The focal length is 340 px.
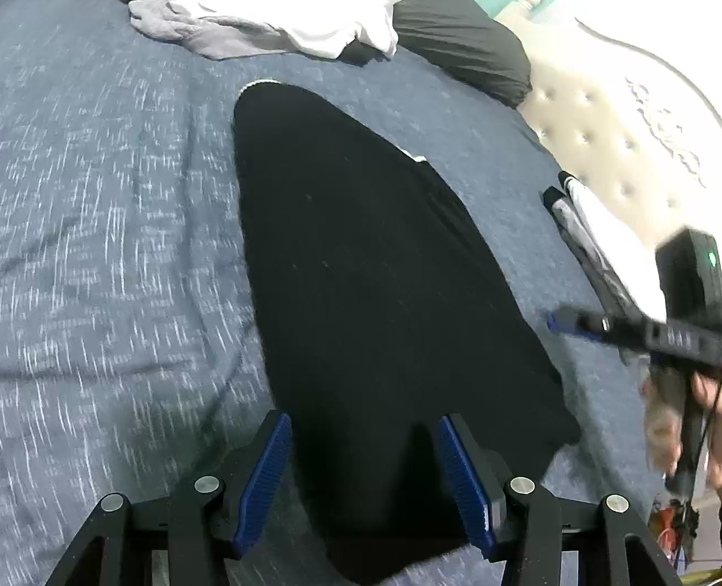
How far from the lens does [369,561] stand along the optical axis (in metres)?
0.12

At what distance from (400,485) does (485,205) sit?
39.5 centimetres

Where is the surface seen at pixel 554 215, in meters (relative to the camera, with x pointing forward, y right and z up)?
(0.597, 0.385, 0.164)

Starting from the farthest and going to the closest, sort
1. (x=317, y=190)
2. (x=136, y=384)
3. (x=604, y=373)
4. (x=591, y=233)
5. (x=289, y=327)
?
(x=591, y=233) → (x=604, y=373) → (x=317, y=190) → (x=289, y=327) → (x=136, y=384)

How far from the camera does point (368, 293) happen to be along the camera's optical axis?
167 mm

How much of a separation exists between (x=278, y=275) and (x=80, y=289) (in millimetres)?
102

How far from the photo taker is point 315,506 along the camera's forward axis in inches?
5.26

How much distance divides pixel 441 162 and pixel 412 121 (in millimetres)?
87

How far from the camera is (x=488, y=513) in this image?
0.198 feet

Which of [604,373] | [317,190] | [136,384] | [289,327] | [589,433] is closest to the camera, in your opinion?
[136,384]

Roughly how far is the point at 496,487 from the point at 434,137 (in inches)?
18.81

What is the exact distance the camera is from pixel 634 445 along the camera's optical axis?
0.37m

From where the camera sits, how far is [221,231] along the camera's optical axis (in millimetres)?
179

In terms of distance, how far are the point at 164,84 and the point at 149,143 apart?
0.09 metres

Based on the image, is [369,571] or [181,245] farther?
[181,245]

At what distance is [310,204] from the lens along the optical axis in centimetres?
18.5

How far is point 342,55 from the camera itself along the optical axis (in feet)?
1.41

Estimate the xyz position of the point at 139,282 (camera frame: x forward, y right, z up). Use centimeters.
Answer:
(13.6, -10.4, 0.7)

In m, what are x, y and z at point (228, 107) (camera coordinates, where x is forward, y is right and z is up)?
(0.242, -0.111, 0.159)

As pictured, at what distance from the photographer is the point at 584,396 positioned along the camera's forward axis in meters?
0.34

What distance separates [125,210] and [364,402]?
15.6cm

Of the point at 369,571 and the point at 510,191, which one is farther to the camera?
the point at 510,191
